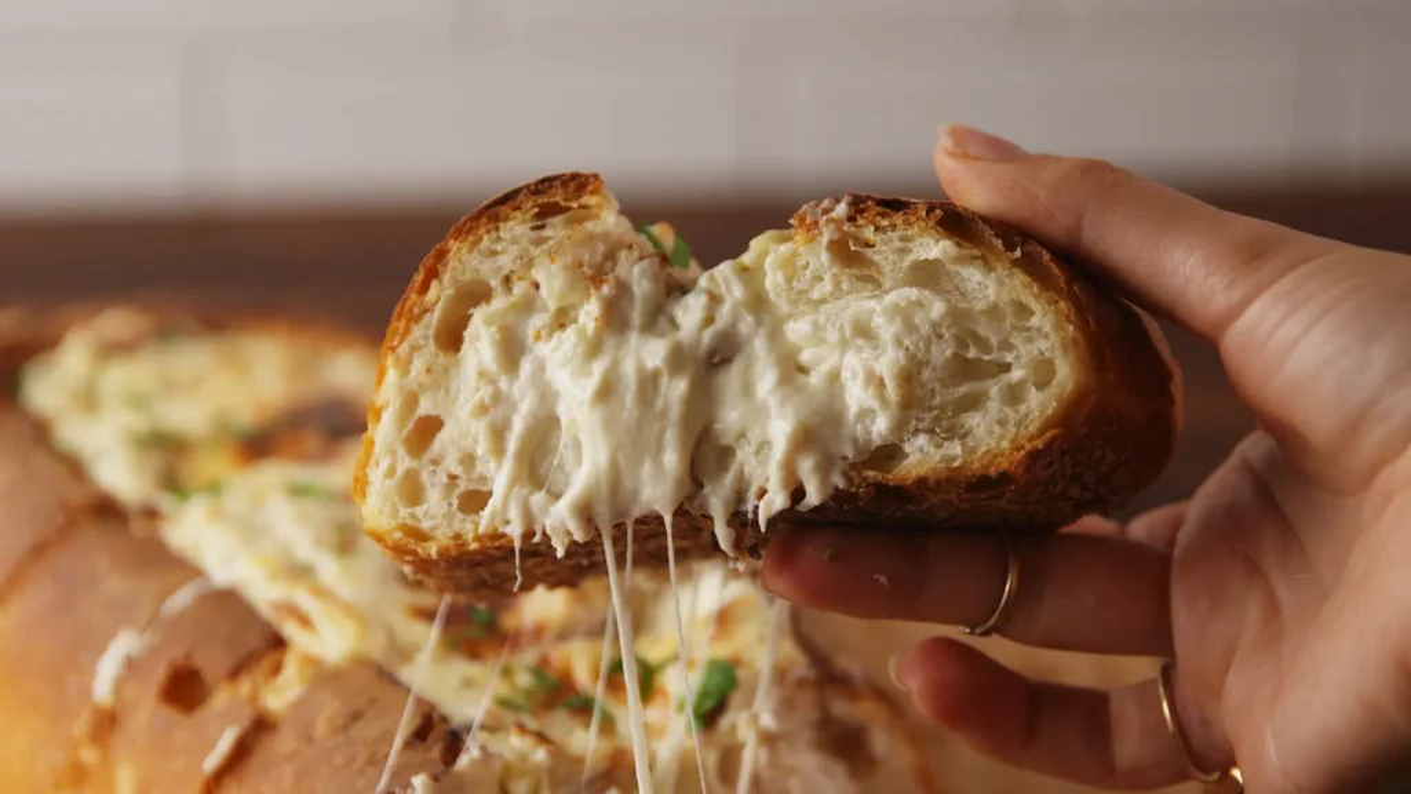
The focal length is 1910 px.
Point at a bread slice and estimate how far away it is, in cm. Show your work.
Location: (744, 389)
Edge pixels: (371, 405), (1173, 365)
Span in the image = √((1173 - 371)² + (405 - 365)²) = 803 px
True span ≈ 13.0 cm
Depth = focal length · true span / span in the image = 1910 · 13.0 / 803 = 30.9 cm
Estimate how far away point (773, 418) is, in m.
0.30
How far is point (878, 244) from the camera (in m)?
0.31
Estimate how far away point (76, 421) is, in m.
0.46
